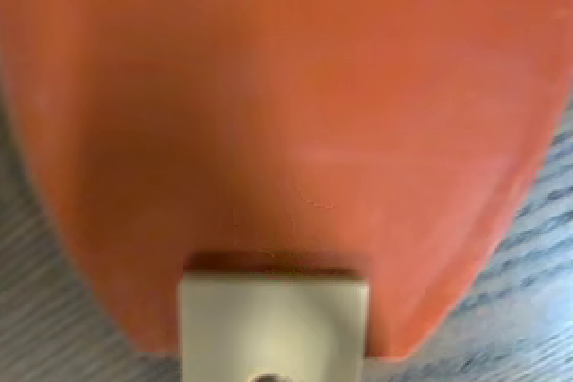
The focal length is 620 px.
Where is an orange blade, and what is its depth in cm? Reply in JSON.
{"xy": [282, 108], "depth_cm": 10.3}
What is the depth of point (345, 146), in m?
0.103
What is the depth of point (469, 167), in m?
0.103
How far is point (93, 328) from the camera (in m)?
0.135
